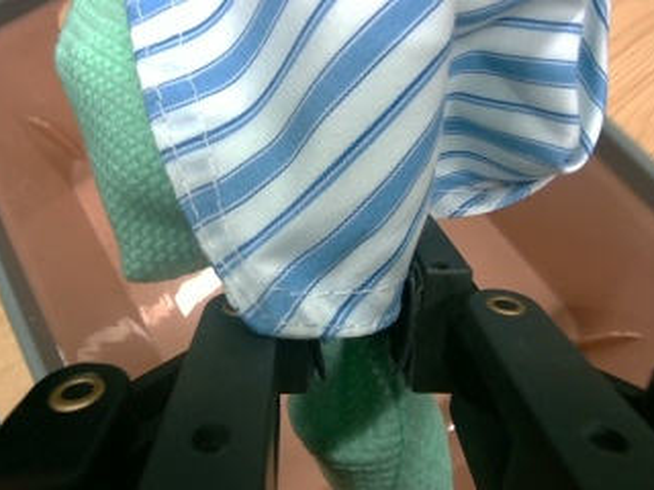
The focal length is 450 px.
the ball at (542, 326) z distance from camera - can't see any ball
pixel (234, 256) z-depth - 6.7 centimeters
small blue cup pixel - no small blue cup in view
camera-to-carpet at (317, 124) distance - not in frame
striped cloth position in the image - (342, 154)
